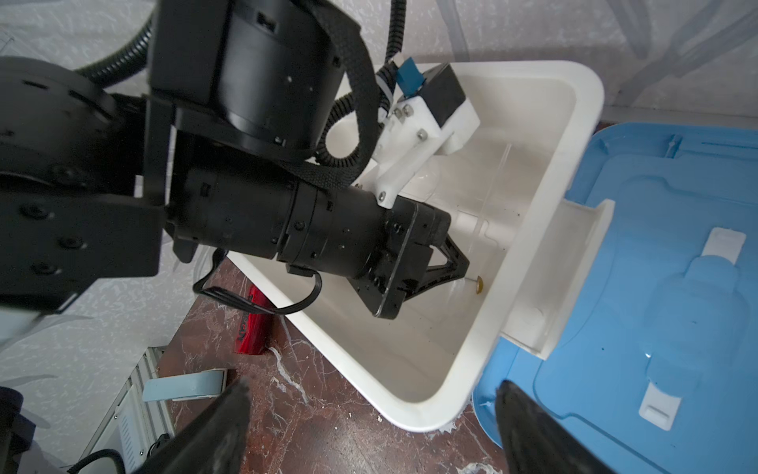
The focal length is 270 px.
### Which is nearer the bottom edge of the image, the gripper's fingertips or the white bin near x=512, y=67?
the gripper's fingertips

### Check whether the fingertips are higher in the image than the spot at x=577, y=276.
no

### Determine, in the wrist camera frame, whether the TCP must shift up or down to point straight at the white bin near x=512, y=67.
up

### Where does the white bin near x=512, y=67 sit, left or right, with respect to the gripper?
right

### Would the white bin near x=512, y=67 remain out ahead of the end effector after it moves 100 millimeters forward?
yes

